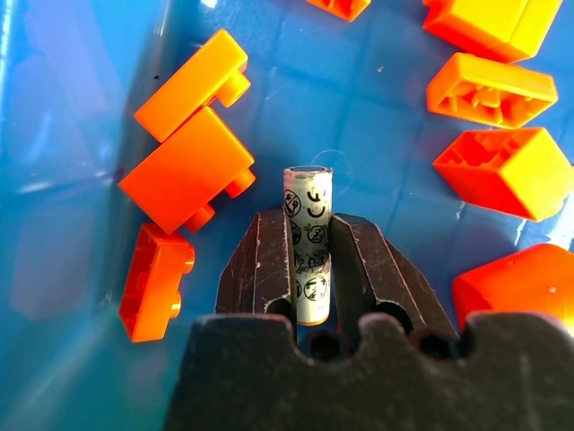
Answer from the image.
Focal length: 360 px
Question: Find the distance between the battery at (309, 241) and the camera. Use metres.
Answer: Close to 0.113 m.

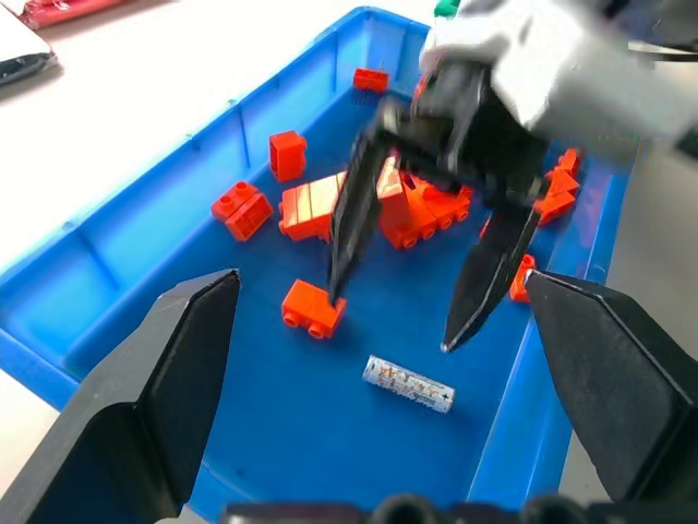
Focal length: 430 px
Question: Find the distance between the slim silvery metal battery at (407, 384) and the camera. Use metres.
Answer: Close to 0.198 m.

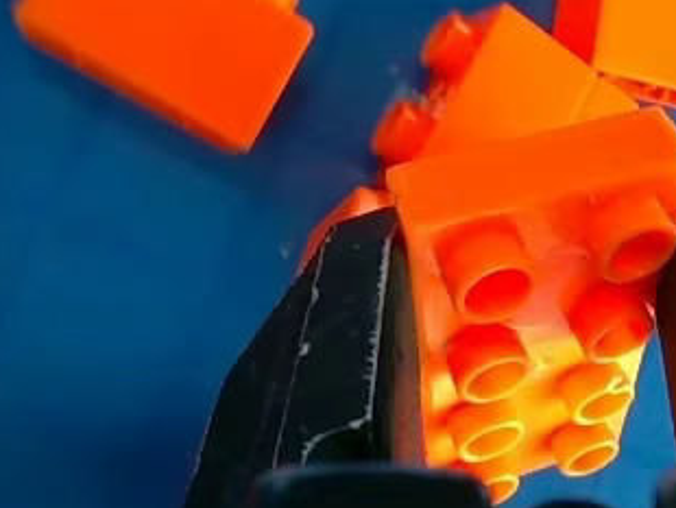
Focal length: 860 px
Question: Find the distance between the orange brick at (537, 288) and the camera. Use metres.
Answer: Close to 0.102 m.

